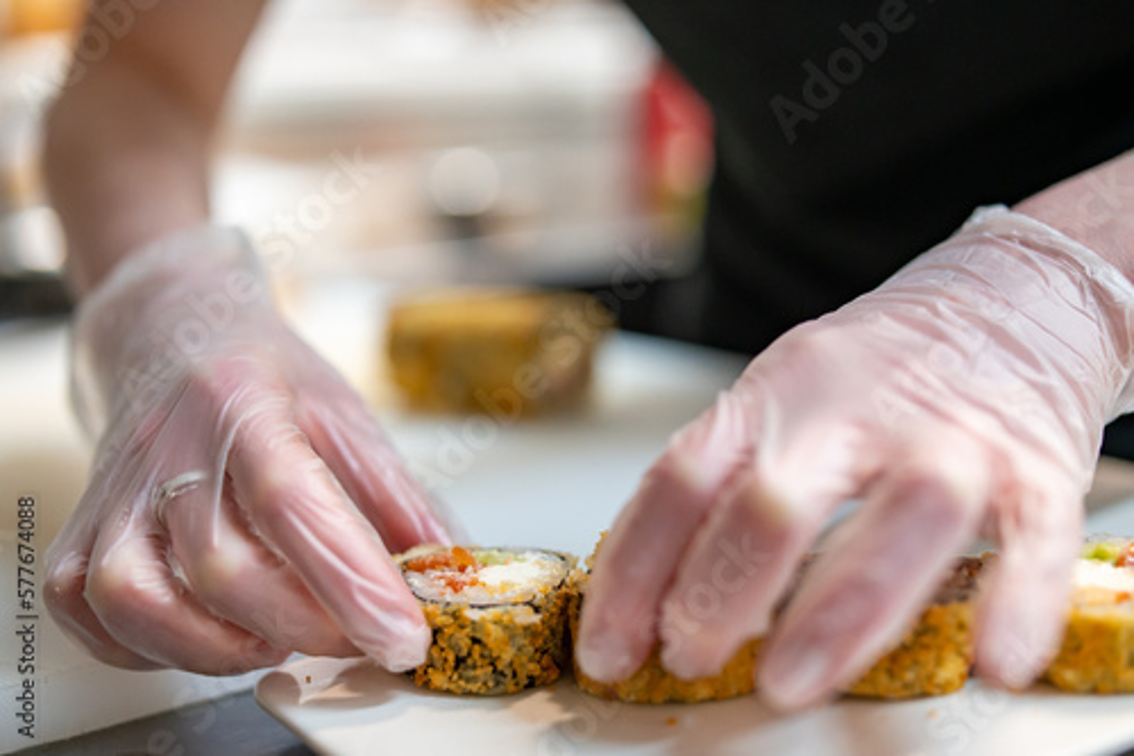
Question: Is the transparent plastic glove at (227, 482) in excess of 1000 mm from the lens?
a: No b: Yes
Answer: a: No

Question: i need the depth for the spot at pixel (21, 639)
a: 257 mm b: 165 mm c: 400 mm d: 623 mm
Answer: d: 623 mm

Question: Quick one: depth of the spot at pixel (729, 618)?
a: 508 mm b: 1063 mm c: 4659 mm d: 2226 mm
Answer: a: 508 mm

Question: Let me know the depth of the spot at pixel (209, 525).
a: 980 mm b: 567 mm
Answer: b: 567 mm

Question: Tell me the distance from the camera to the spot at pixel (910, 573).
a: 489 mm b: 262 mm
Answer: a: 489 mm

